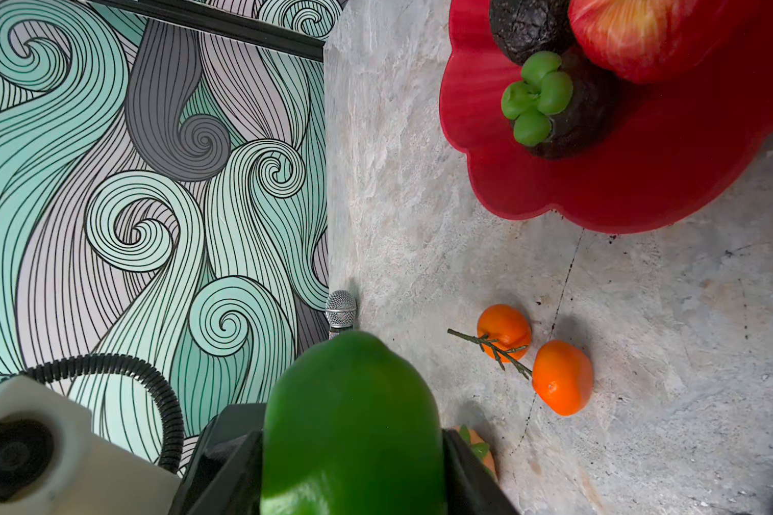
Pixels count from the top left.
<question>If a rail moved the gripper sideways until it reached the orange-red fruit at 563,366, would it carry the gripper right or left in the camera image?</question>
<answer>Right.</answer>
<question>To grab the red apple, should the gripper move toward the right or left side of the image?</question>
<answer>Right.</answer>
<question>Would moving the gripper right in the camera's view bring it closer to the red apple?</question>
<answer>Yes.</answer>
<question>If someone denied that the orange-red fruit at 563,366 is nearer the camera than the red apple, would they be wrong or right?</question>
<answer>Right.</answer>
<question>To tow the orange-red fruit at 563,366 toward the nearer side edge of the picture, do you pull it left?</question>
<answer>No.</answer>
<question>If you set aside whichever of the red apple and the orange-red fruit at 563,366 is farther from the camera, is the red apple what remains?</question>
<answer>Yes.</answer>
